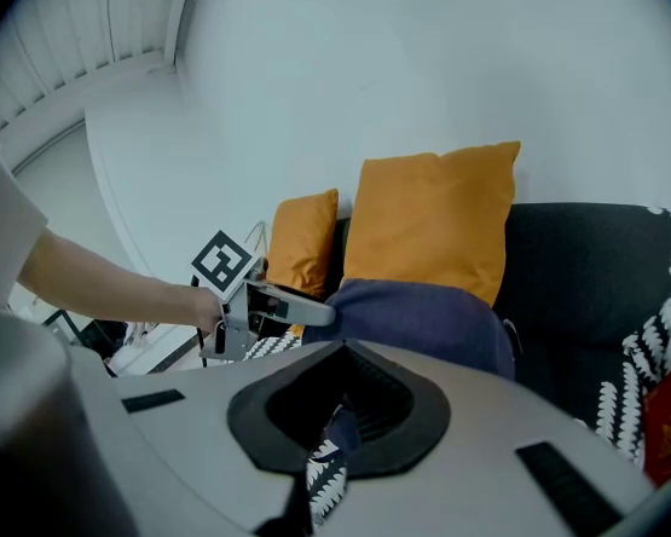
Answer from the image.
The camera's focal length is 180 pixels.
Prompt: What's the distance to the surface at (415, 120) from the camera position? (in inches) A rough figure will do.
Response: 13

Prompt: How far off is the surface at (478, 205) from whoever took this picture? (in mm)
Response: 228

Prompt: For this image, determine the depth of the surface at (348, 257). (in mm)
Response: 458

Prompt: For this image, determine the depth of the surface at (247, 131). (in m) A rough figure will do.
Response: 0.81

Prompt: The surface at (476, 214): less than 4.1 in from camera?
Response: No.

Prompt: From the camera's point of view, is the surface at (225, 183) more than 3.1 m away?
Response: No.

